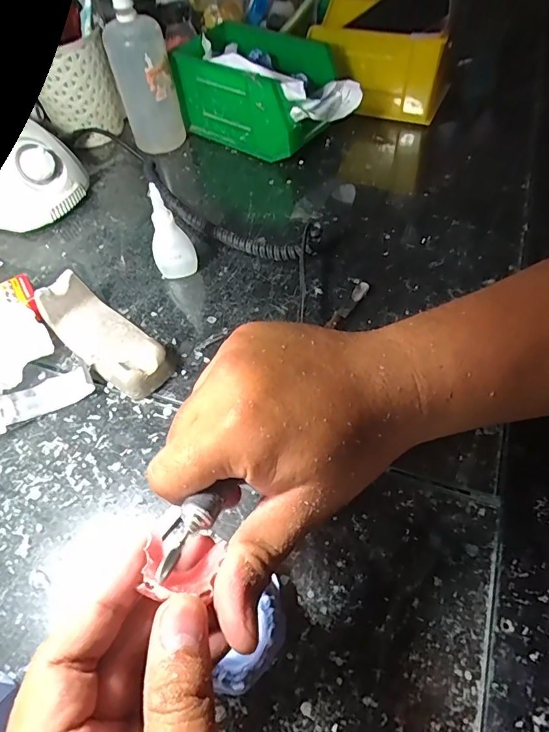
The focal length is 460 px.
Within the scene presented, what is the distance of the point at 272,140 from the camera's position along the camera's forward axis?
0.493m

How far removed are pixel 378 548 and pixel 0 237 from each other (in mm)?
465

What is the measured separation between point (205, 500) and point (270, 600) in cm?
7.4

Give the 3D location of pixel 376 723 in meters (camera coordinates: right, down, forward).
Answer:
(0.050, 0.174, 0.225)

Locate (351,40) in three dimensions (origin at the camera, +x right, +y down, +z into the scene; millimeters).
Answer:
(83, -352, 498)

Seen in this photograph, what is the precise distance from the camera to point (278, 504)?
0.206 m

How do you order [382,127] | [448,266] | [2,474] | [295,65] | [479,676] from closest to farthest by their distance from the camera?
[479,676]
[2,474]
[448,266]
[295,65]
[382,127]

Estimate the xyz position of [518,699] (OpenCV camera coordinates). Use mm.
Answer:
(120, 164, 227)

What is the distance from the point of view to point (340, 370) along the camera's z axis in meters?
0.222

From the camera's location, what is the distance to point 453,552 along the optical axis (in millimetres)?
267

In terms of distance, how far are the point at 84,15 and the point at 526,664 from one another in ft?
2.174

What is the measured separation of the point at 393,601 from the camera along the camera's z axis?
25.5 centimetres

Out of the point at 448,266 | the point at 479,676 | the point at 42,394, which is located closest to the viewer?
the point at 479,676

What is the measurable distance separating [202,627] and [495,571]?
0.177 metres

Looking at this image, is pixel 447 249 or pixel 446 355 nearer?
pixel 446 355

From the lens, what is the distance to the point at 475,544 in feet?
0.882

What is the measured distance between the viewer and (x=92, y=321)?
38.3 centimetres

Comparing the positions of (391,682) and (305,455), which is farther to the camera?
(391,682)

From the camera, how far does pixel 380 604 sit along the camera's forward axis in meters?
0.255

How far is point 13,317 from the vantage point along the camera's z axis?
1.191 ft

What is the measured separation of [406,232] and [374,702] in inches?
14.14

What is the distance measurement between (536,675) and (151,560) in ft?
0.662
